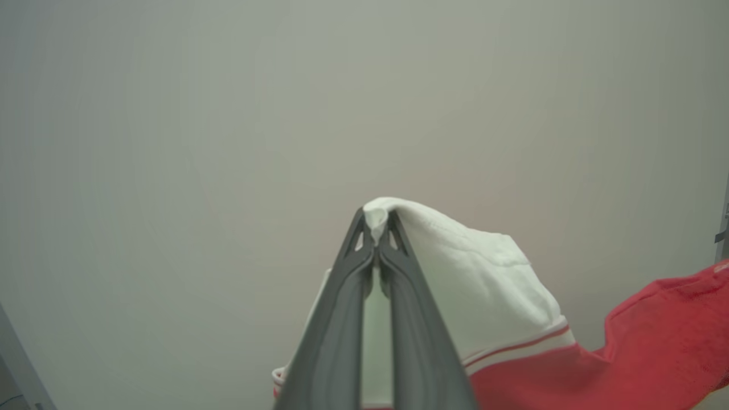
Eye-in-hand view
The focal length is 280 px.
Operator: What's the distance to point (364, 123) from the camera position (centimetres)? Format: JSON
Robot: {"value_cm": 32.8}
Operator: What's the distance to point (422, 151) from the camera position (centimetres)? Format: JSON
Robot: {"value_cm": 34.4}
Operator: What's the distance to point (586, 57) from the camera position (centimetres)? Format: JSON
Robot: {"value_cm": 34.6}
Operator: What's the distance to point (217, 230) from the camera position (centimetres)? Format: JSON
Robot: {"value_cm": 32.4}
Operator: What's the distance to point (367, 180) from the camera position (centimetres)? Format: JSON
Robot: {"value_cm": 33.9}
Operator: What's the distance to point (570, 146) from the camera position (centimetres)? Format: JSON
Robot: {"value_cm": 35.5}
